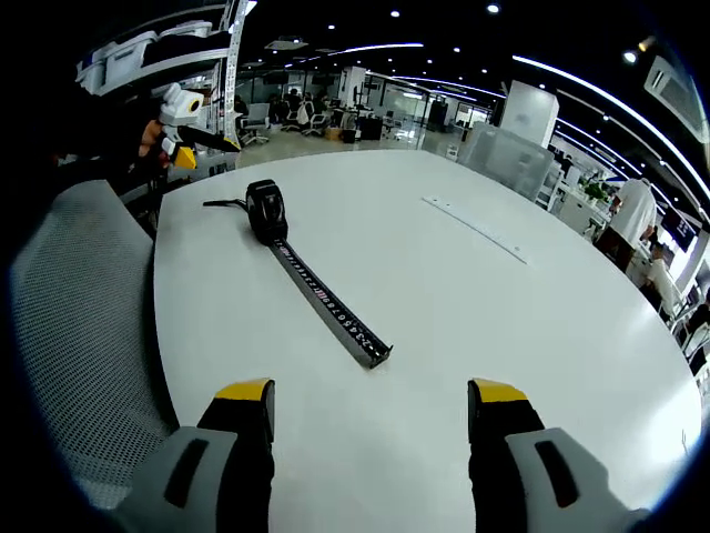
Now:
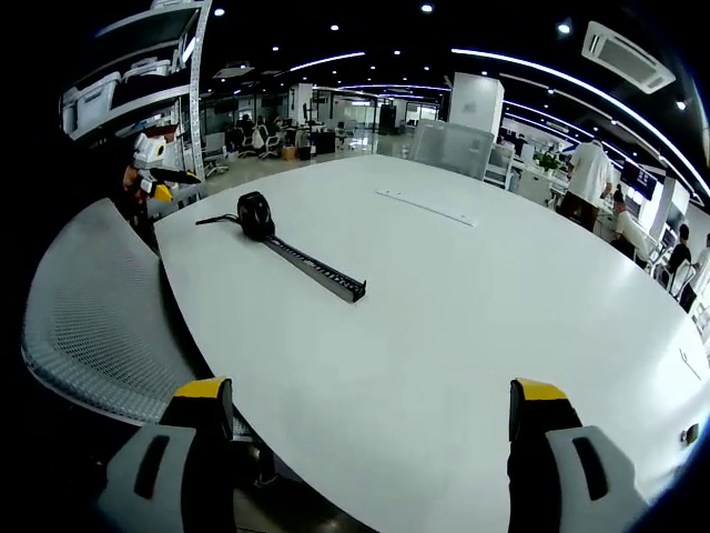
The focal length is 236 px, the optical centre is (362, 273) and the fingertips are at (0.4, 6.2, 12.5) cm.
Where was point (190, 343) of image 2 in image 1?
[156, 361]
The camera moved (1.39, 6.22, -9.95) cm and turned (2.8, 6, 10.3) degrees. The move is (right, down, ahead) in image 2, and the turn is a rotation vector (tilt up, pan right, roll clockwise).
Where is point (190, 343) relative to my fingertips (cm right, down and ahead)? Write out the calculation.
Match in image 1: (156, 361)
Lens distortion: too large to triangulate
Estimated depth ≈ 24.0 cm
Right of the camera ≈ -22.8 cm
Down from the camera ≈ 9.3 cm
Offset = (right, down, depth) - fingertips = (-22.8, 9.3, 24.0) - (0.4, 6.2, 12.5) = (-23.2, 3.1, 11.5) cm
Would the fingertips close on that exact spot? no
